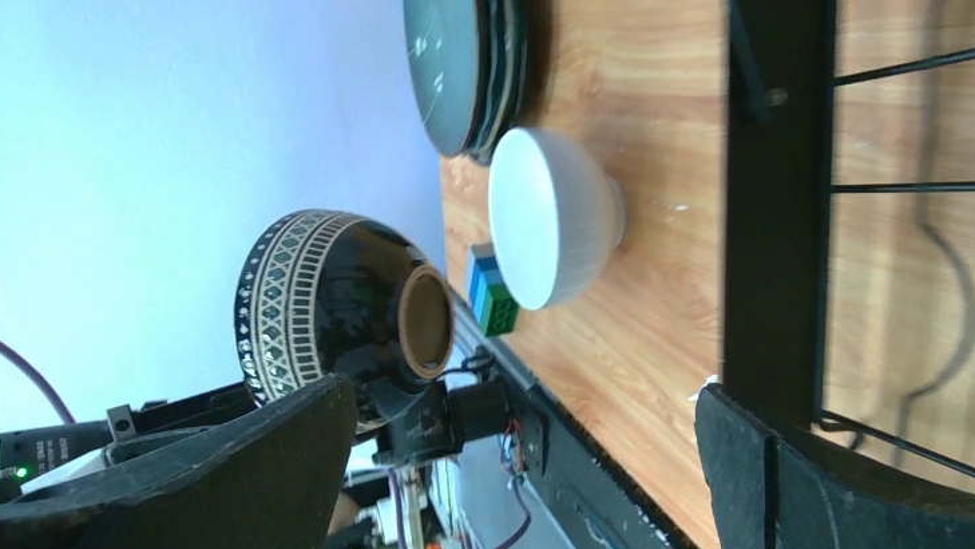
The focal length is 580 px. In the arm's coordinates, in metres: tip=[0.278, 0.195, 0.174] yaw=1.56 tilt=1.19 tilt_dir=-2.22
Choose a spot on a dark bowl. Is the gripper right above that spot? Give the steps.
Dark bowl: pixel (345, 307)
Going straight down, the gripper lands at: (914, 308)
Error right in the picture: about -0.112 m
Error up in the picture: about -0.002 m
Picture right, in the arm's axes = (cos(yaw), sin(yaw)) = (cos(1.56), sin(1.56)) = (0.011, 1.000)
Picture up, in the arm's axes = (-sin(yaw), cos(yaw)) = (-1.000, 0.011)
Move = error right * picture right + error up * picture up = -0.112 * (0.011, 1.000) + (-0.002) * (-1.000, 0.011) = (0.001, -0.112) m
New position = tip + move = (0.278, 0.195) + (0.001, -0.112) = (0.279, 0.083) m
Length of the move = sqrt(0.001^2 + (-0.112)^2) = 0.112 m
Lined up (within 0.02 m)? 0.112 >= 0.02, so no
